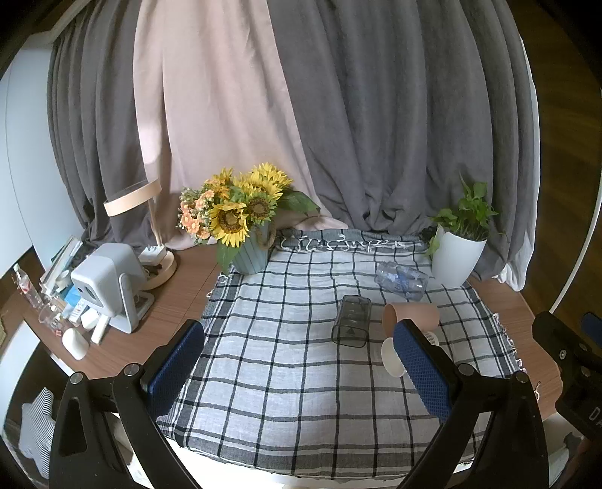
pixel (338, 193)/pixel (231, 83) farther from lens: pixel (338, 193)
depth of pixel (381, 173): 56.8 centimeters
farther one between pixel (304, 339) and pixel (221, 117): pixel (221, 117)
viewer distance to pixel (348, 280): 57.0 centimeters
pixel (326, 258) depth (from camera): 65.0 centimeters
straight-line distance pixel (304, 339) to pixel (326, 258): 27.5 centimeters
